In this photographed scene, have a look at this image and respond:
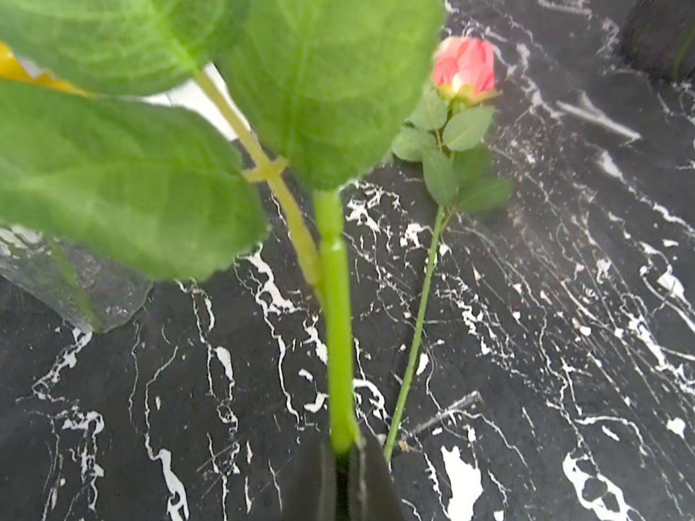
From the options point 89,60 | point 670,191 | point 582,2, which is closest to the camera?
point 89,60

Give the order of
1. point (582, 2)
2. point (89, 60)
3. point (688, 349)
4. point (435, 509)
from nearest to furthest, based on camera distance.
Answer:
point (89, 60), point (435, 509), point (688, 349), point (582, 2)

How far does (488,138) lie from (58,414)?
0.421 m

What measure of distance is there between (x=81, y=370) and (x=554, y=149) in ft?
1.456

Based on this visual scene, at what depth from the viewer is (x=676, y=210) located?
0.376m

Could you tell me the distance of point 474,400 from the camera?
32.7 centimetres

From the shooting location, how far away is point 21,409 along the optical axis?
35.0 centimetres

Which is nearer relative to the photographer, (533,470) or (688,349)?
(533,470)

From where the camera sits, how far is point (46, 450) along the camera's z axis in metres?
0.336

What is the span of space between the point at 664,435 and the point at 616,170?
0.207 m

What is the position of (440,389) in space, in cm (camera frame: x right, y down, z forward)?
(6.6, 8.4, 33.2)

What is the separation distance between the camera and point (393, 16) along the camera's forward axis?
5.7cm

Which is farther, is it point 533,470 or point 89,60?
point 533,470

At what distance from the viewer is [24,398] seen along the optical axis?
0.353 m

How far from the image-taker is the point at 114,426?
0.339m

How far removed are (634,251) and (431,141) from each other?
7.45 inches

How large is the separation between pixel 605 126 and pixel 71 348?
50.9 cm

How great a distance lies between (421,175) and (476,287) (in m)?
0.113

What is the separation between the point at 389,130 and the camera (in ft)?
0.218

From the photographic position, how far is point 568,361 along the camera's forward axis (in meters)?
0.332

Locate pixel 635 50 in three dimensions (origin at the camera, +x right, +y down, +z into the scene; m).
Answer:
(0.297, -0.204, 0.440)

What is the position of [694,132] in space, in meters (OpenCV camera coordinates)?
(0.326, -0.114, 0.410)

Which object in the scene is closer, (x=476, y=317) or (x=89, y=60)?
(x=89, y=60)
